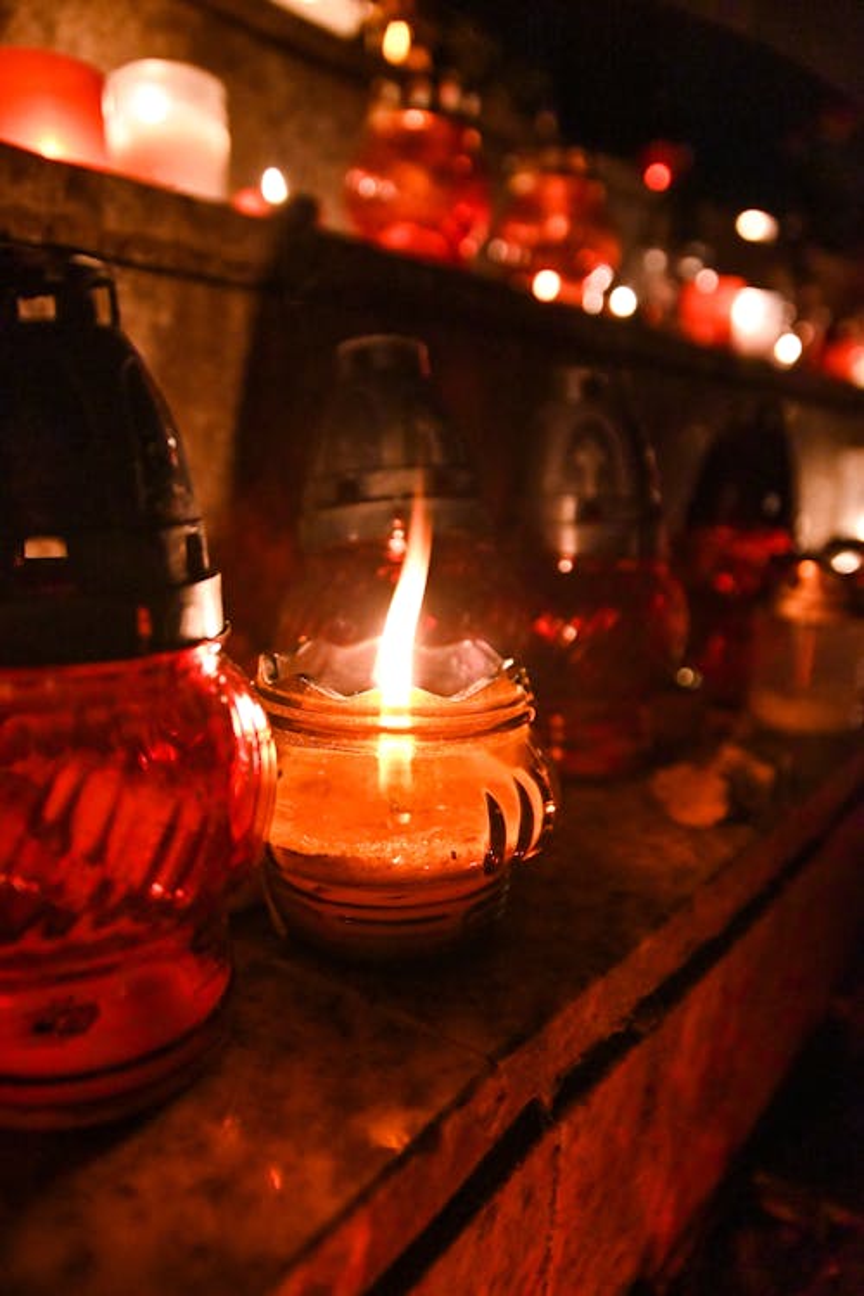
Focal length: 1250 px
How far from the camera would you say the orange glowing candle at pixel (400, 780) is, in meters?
0.404 meters

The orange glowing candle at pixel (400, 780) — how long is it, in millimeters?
146 millimeters

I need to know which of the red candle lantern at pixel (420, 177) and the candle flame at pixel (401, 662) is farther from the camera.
the red candle lantern

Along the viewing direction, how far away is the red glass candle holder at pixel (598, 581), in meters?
0.569 meters

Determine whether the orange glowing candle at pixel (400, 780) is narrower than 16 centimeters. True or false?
true

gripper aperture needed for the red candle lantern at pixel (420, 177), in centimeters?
8.9 centimeters

